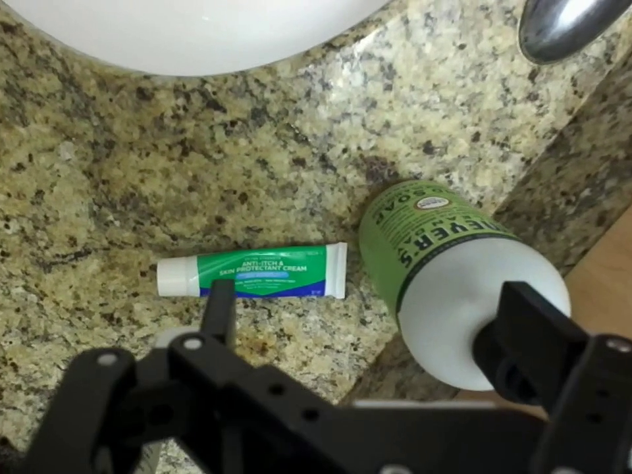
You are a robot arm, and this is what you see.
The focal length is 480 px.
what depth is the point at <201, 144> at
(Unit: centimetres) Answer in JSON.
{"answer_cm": 27.3}
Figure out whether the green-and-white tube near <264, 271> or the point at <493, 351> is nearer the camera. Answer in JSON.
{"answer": "point at <493, 351>"}
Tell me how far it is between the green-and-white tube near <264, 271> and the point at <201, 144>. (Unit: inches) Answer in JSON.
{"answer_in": 3.3}
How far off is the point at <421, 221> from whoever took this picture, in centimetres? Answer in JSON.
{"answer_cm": 22.7}
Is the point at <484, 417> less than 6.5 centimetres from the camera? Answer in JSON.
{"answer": false}
